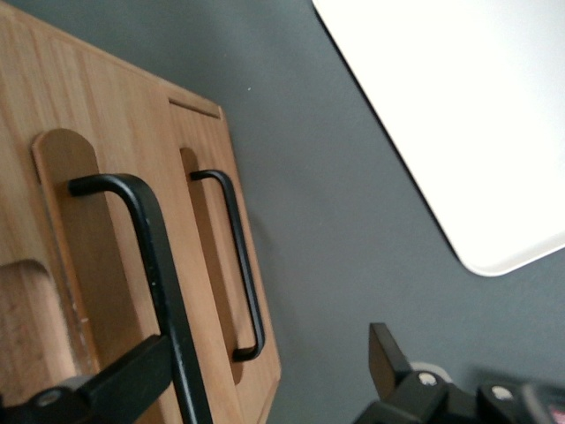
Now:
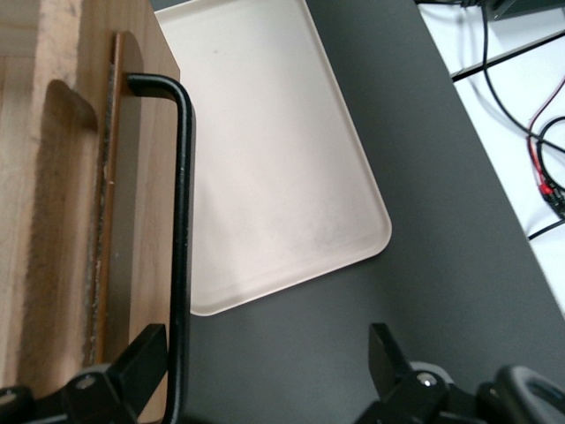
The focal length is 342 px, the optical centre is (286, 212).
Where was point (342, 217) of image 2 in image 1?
out of view
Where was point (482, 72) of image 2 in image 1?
out of view
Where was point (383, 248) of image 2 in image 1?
out of view
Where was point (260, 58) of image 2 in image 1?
out of view
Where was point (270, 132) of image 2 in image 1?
[544, 43]
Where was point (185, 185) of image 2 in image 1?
moved
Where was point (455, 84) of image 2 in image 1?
out of view
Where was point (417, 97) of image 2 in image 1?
out of view
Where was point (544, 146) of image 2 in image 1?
out of view
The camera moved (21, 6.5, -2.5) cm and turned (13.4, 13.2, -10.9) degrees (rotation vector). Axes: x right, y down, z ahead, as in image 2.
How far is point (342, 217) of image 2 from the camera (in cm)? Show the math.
In image 1: out of view, so can't triangulate
Depth by eye ≈ 42.9 cm
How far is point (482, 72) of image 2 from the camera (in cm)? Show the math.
In image 1: out of view, so can't triangulate
Depth by eye ≈ 45.9 cm
